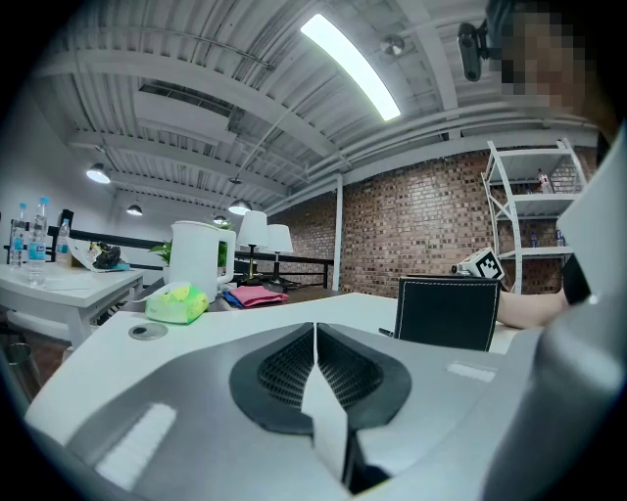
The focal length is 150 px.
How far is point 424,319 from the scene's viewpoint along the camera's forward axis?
0.104 m

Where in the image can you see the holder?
(448, 312)
